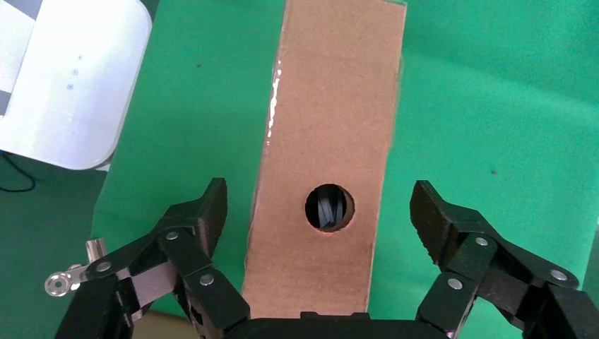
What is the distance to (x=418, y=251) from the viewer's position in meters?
0.36

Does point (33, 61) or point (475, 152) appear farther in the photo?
point (33, 61)

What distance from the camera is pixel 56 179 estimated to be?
38.93 inches

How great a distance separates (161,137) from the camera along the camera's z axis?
1.186 ft

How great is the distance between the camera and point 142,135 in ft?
1.19

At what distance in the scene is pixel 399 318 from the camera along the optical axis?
369mm

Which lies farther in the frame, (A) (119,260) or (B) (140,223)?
(B) (140,223)

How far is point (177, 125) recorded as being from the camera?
361 millimetres

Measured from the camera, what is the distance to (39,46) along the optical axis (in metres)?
0.70

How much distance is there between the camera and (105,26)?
2.297 feet

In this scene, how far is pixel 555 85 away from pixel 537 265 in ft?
1.20

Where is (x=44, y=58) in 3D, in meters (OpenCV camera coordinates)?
(-0.589, -0.263, 0.700)

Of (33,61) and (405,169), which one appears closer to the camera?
(405,169)

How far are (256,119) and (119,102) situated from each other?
1.659ft

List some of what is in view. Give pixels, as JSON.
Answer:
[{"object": "box", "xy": [332, 127]}]

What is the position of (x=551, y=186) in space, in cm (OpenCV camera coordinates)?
(28.8, 1.5, 35.1)

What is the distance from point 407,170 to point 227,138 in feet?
0.69

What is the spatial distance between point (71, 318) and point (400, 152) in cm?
33.4
